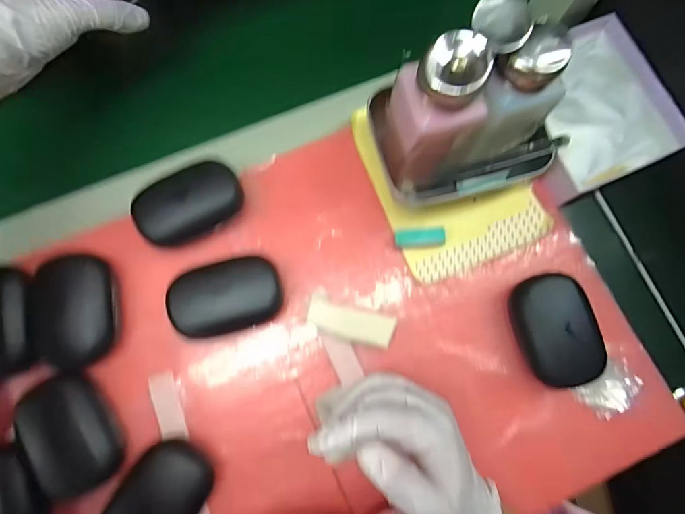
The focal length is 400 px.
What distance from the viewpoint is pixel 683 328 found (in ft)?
1.092

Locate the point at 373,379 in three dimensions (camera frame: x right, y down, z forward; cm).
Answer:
(2.1, 8.4, 27.7)

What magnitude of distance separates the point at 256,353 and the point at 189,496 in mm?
106

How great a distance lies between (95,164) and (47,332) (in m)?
0.185

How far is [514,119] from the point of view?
273mm

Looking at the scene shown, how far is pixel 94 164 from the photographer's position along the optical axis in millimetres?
405

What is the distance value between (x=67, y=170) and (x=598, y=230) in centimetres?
49.6

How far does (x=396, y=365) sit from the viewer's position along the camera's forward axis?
12.63 inches

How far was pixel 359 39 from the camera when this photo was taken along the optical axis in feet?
1.664

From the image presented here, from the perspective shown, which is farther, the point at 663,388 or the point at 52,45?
the point at 663,388

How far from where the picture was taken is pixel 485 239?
337mm

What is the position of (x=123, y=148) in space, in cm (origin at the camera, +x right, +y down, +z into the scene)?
(-23.1, -11.4, 42.6)

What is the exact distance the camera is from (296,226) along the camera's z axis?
13.54 inches

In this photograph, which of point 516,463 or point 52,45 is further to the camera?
point 516,463

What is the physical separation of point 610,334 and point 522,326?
0.260 ft

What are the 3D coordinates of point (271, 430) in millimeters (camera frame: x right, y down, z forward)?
(-55, 135, 314)

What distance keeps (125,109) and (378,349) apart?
35.0 centimetres

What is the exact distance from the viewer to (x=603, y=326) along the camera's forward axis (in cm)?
32.8

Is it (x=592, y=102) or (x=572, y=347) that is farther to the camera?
(x=592, y=102)

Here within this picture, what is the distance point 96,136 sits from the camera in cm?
39.8

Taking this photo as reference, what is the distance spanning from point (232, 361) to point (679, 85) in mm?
411
